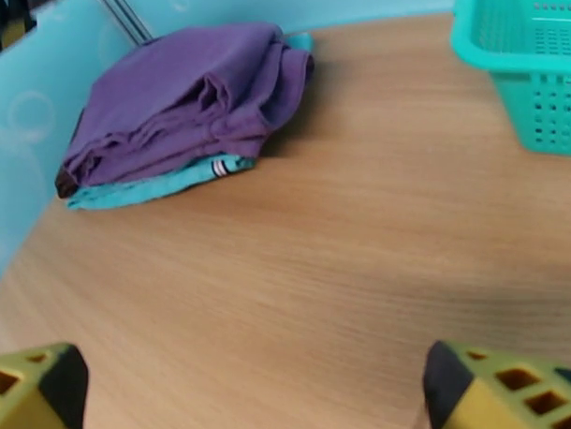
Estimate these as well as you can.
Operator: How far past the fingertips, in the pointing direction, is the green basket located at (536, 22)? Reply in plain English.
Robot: The green basket: 28.7 centimetres.
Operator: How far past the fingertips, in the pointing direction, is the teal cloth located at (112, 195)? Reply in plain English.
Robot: The teal cloth located at (112, 195): 35.9 centimetres.
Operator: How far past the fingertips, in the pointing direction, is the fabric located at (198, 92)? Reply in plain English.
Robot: The fabric located at (198, 92): 31.6 centimetres.
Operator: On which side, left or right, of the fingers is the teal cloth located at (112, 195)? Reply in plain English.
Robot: That's left.
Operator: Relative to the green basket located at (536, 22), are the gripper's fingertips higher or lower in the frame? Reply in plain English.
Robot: In the frame, the gripper's fingertips appear lower than the green basket located at (536, 22).
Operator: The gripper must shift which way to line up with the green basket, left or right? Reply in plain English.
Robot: Looks like right.
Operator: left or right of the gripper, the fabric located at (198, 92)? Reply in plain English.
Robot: Left for the fabric located at (198, 92).
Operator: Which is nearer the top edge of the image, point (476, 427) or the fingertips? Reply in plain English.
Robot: The fingertips are closer to the top edge than point (476, 427).
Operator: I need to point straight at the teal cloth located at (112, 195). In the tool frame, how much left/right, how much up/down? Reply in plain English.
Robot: To center the teal cloth located at (112, 195) on the tool axis, the gripper moves 18.6 centimetres to the left and 15.6 centimetres down.
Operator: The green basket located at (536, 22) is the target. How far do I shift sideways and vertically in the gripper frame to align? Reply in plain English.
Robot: Move 29.2 centimetres to the right and 8.9 centimetres up.
